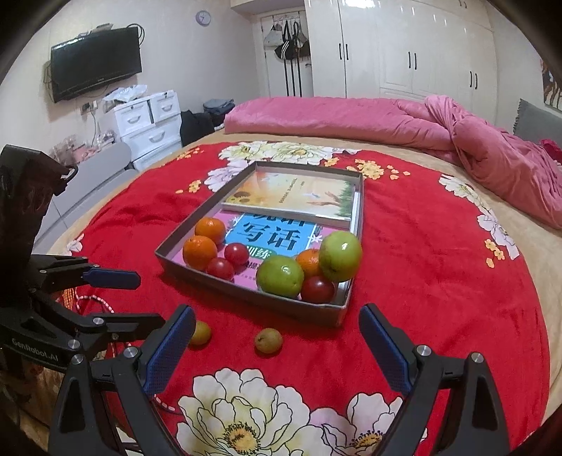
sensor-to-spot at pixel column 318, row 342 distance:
17.7 cm
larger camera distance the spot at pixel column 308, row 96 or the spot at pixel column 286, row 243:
the spot at pixel column 308, row 96
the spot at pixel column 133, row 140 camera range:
104.7 cm
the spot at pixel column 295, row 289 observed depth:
17.8 cm
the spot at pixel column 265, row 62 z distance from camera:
243.9 cm
